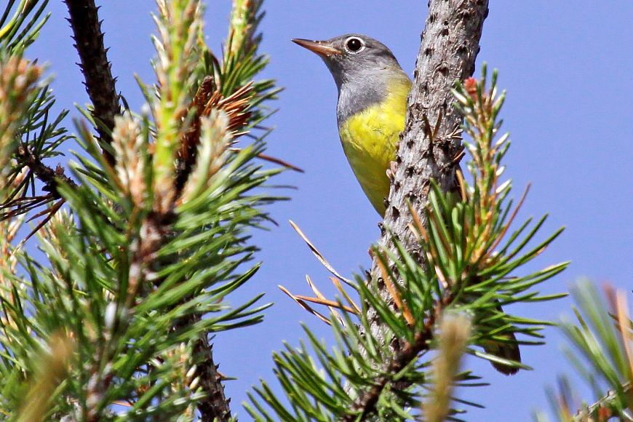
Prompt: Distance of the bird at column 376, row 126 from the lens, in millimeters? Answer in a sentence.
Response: It's 337 mm away.

